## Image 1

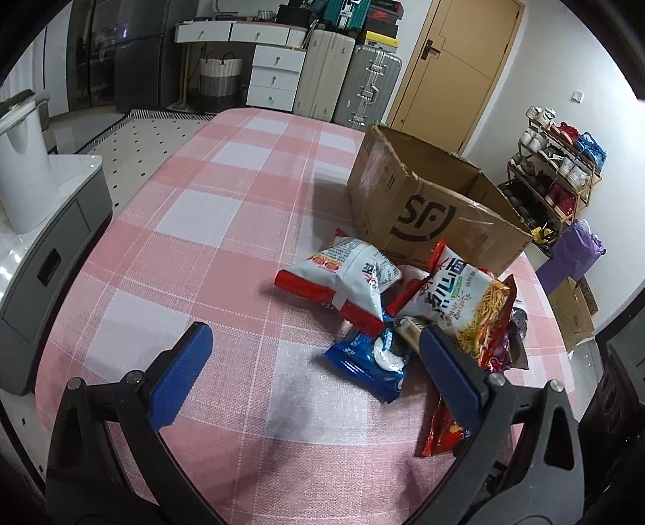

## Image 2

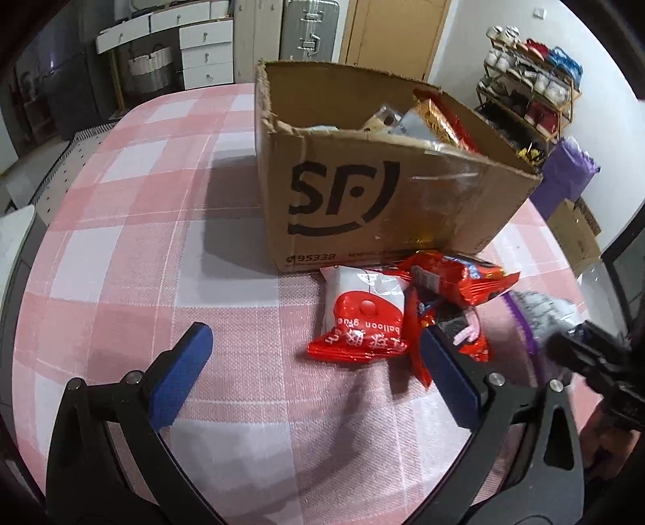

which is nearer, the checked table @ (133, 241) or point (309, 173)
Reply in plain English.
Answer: Point (309, 173) is the nearer one.
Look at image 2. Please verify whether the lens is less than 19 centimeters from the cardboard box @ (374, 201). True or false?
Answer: true
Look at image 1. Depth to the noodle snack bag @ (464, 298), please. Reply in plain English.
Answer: Estimated at 17.9 centimeters.
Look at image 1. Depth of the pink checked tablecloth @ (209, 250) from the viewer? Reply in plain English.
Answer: 24.1 centimeters, roughly.
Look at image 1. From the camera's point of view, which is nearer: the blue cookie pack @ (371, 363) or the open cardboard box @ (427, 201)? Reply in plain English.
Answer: The nearer one is the blue cookie pack.
